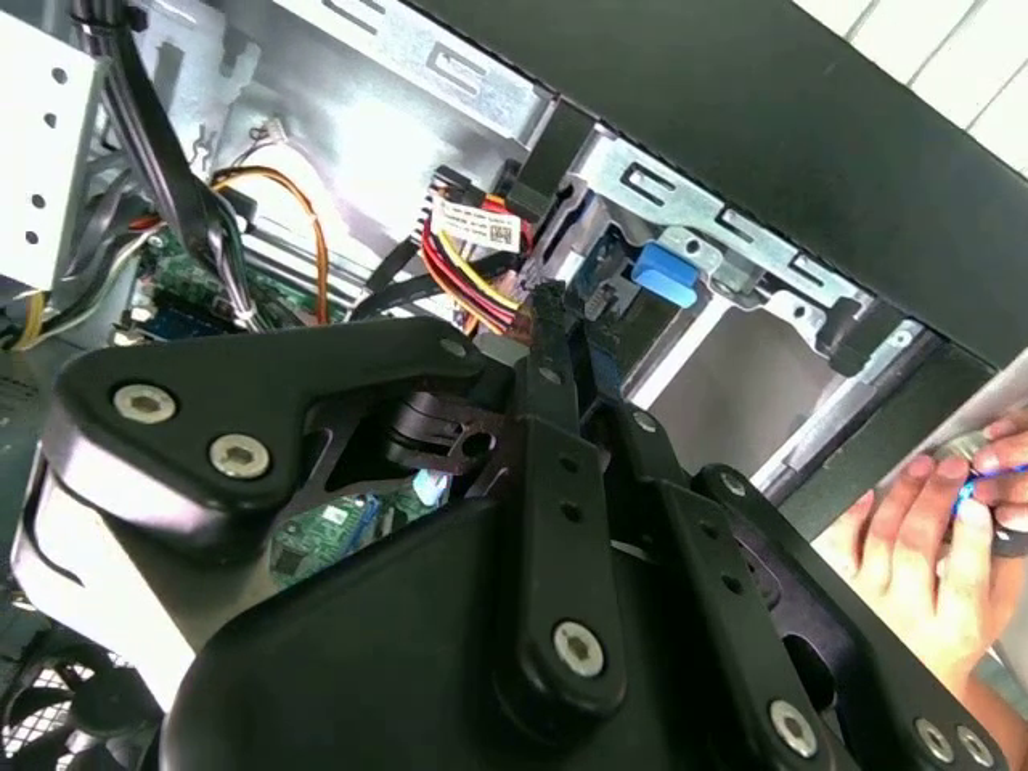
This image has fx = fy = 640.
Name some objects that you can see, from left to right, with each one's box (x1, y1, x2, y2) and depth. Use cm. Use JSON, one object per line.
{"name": "black cooling fan", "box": [0, 630, 162, 771], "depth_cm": 32.1}
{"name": "black cable bundle", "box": [72, 0, 271, 331], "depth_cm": 17.0}
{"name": "green circuit board", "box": [138, 235, 345, 323], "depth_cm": 30.8}
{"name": "orange wire", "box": [212, 167, 329, 324], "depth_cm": 27.3}
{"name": "green circuit board", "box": [270, 483, 437, 586], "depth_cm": 40.4}
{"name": "blue plastic latch", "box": [631, 243, 699, 308], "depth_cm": 15.8}

